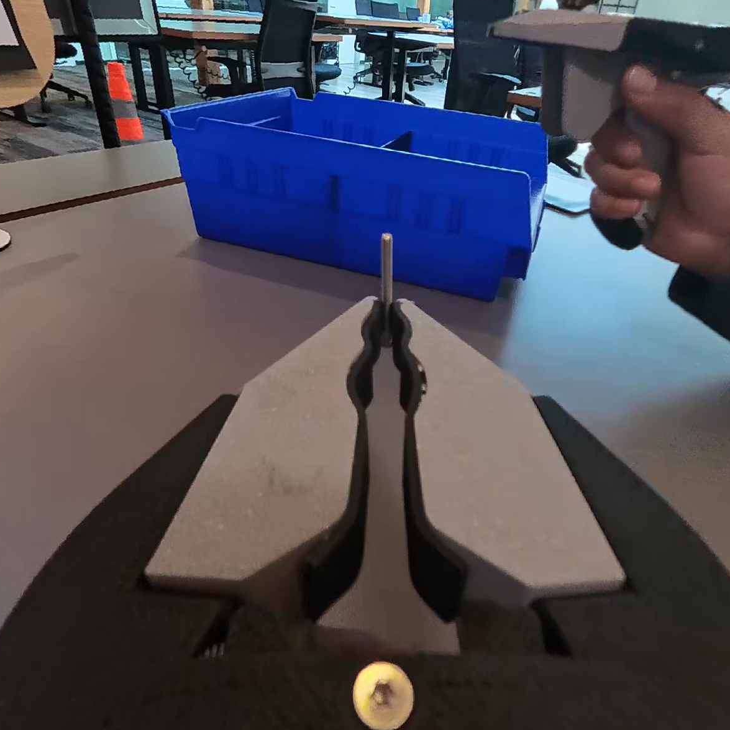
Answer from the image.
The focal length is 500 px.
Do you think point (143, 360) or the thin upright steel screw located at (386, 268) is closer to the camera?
thin upright steel screw located at (386, 268)

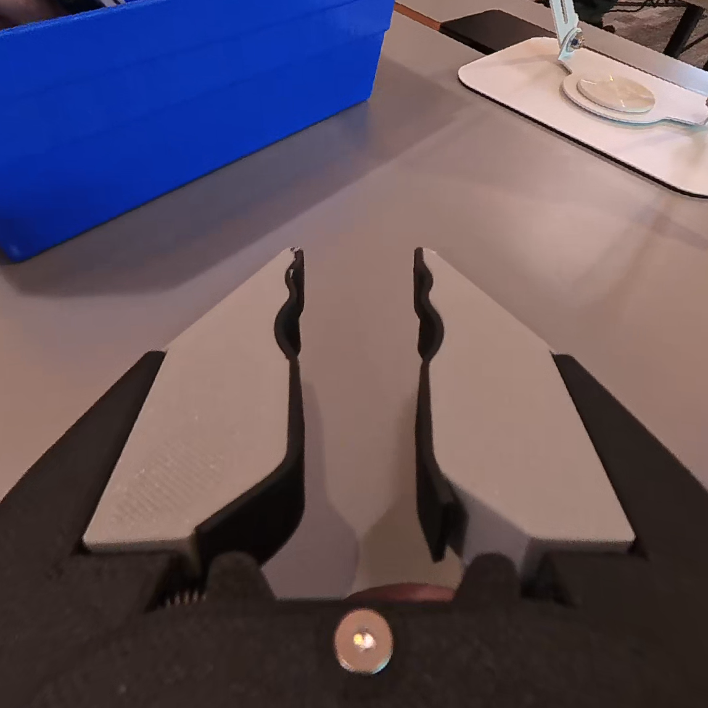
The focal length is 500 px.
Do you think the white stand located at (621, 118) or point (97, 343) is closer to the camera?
point (97, 343)

